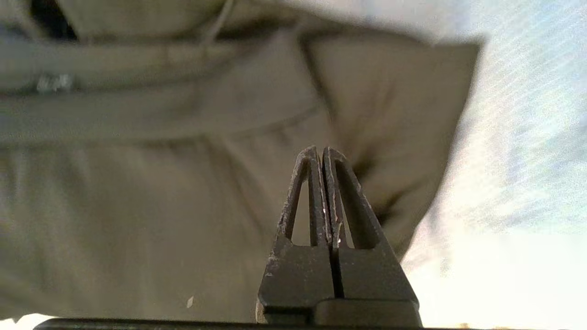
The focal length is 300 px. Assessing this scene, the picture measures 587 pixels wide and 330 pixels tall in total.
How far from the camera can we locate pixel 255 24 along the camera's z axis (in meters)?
0.229

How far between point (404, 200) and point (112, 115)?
24.8cm

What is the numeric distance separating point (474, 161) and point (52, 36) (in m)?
0.350

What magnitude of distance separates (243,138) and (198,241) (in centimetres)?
10.2

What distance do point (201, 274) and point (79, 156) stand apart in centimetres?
15.0

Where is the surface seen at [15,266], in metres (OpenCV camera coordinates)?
(-0.268, 0.097, 0.281)

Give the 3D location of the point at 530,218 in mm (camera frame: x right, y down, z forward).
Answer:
(213, 48, 264)

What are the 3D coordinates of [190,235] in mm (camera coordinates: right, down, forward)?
(-91, 61, 257)

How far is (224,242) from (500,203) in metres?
0.249

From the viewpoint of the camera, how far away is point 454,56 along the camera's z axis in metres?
0.224

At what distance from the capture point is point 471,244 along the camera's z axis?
0.277 metres

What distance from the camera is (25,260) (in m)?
0.280

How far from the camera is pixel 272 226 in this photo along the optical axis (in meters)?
0.249

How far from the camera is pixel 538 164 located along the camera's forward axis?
25.4cm

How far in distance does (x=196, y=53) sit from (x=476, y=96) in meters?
0.230

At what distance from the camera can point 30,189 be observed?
0.263 metres

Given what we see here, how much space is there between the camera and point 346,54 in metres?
0.222

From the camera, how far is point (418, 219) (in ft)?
0.852
